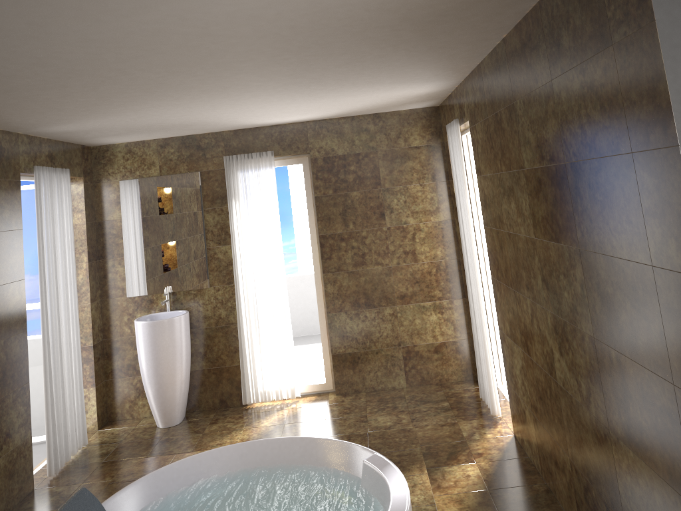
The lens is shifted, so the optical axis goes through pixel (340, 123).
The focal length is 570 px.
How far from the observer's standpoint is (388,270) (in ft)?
17.3

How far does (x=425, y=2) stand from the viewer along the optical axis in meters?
2.37

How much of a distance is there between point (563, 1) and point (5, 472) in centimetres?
433

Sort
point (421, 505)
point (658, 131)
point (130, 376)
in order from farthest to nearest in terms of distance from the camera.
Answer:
point (130, 376), point (421, 505), point (658, 131)

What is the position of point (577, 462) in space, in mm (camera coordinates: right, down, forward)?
(1120, 1601, 2716)

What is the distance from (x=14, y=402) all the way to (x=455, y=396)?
10.9 ft

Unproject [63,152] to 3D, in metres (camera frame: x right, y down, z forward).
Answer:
(-2.38, 0.25, 4.94)

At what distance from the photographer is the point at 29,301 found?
16.5 feet

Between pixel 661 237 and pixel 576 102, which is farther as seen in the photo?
pixel 576 102

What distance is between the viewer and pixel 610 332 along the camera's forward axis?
7.12 feet

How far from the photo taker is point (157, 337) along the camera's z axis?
4824mm

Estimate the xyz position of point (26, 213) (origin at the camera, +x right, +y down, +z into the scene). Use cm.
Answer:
(-280, 80, 514)

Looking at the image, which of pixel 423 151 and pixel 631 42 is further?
pixel 423 151

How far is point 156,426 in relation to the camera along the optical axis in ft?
16.1

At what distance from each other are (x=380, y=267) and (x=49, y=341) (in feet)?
8.99

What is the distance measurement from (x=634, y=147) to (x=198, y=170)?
4.28 metres

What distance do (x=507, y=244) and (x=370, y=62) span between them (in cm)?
140

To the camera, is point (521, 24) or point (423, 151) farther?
point (423, 151)

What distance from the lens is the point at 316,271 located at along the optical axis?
5398mm

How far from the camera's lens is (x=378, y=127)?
5.45 meters

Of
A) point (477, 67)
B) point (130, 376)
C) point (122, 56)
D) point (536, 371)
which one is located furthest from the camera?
point (130, 376)

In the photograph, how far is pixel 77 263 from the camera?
5.16 meters

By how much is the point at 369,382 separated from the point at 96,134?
323cm
